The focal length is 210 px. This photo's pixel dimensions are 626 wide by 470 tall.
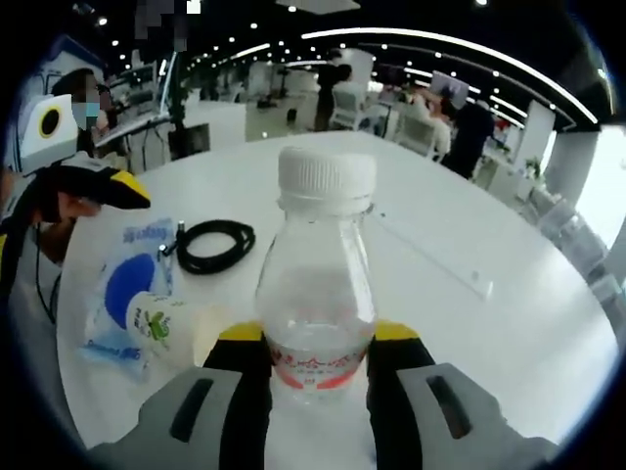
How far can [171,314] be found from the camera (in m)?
0.113

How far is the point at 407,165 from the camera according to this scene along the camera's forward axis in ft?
2.033

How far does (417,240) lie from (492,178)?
9.025ft

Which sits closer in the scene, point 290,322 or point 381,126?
point 290,322

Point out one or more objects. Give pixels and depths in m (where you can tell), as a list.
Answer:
- cup [170,328]: 0.105 m
- coiled black cable [210,245]
- white table [469,334]: 0.182 m
- clear plastic water bottle [318,284]
- thin pale strip [429,255]: 0.290 m

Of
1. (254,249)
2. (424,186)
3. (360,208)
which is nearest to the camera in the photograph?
(360,208)

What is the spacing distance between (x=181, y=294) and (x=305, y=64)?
18.002 ft

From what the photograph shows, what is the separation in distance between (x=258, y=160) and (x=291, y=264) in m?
0.500

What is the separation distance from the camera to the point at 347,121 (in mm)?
2513

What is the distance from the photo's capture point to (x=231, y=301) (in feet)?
0.653

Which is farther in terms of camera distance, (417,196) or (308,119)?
(308,119)

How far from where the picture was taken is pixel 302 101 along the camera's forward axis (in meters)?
4.088

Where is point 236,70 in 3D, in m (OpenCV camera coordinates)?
(-1.826, -3.610, 3.350)

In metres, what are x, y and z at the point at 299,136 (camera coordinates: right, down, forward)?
(-0.068, -0.359, 0.731)

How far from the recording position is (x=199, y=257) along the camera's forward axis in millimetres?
222

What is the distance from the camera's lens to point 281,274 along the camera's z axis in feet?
0.241

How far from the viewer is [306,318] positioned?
0.234ft

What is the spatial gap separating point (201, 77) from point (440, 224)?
16.445 ft
